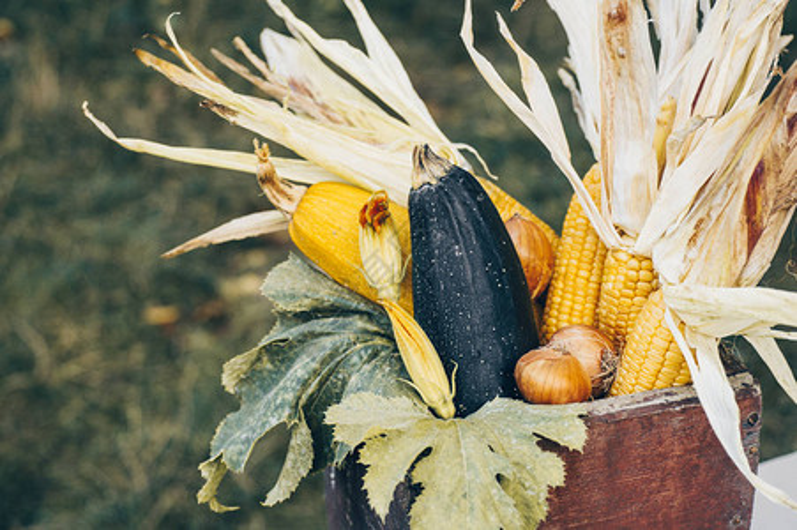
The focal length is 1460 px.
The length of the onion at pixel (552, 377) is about 6.0 cm.
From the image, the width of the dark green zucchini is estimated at 8.6 cm.
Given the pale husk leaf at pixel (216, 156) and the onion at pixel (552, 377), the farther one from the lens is the pale husk leaf.
